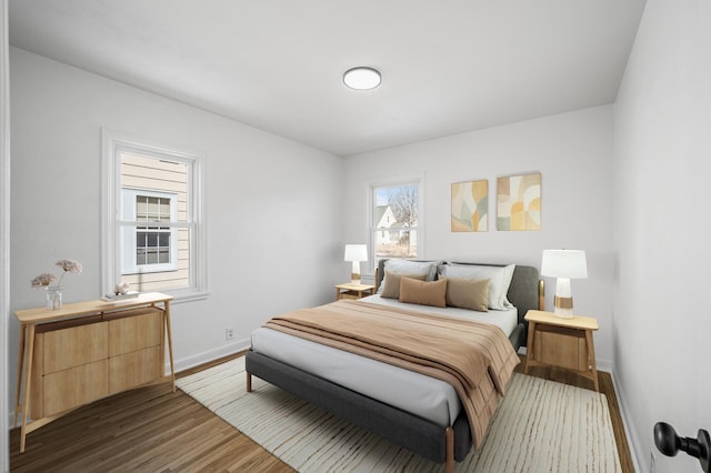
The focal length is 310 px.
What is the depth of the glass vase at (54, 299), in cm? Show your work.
Edges: (54, 285), (54, 309)
True size ≈ 17.4 cm
Size in the image = 309 − 285 = 24 px
Depth = focal length × true size / size in the image = 310 × 17.4 / 24 = 224.8 cm
